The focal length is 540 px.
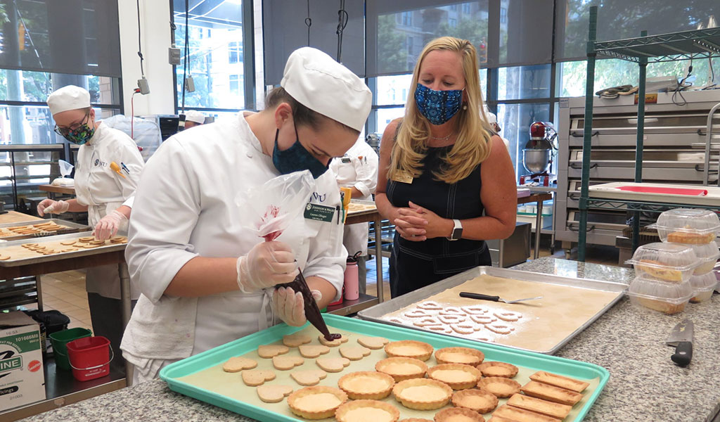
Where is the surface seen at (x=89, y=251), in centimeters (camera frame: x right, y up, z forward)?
(-130, -20, 259)

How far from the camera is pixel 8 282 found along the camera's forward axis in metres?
3.34

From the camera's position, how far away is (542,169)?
636 cm

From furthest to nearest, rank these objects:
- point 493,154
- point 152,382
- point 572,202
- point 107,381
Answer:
point 572,202, point 107,381, point 493,154, point 152,382

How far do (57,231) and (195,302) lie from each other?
102 inches

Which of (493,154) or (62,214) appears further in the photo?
(62,214)

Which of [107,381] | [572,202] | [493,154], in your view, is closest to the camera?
[493,154]

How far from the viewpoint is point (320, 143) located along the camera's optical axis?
3.82 ft

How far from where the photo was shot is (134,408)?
0.90 metres

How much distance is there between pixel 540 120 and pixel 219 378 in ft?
23.3

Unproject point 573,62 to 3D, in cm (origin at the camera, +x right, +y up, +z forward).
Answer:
(275, 191, 690)

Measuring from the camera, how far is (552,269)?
1.89 metres

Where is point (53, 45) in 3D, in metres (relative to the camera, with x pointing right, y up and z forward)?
(-3.95, 2.13, 6.90)

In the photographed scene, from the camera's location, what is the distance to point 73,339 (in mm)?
2975

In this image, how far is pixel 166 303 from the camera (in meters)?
1.21

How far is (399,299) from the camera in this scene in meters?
1.46

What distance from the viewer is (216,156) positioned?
118cm

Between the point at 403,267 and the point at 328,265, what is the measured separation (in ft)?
1.95

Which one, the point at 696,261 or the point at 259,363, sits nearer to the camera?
the point at 259,363

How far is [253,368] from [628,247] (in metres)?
3.63

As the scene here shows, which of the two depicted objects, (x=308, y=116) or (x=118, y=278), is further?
(x=118, y=278)

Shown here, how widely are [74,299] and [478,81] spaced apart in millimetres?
4666

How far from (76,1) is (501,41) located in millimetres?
5709
